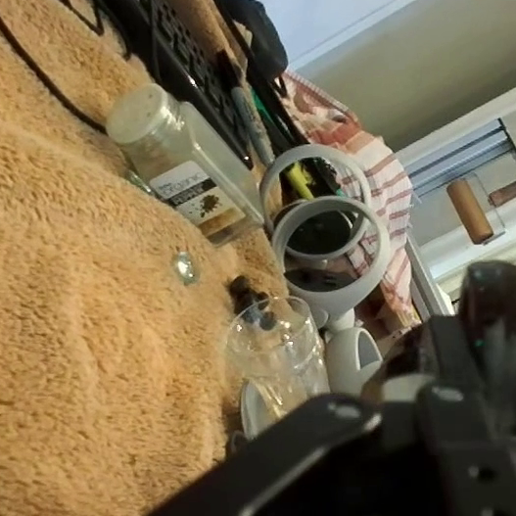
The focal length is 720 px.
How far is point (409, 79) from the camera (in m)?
4.156
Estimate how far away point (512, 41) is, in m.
4.113
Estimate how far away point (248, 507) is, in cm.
9.7
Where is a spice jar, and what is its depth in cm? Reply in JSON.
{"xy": [182, 160], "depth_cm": 39.8}
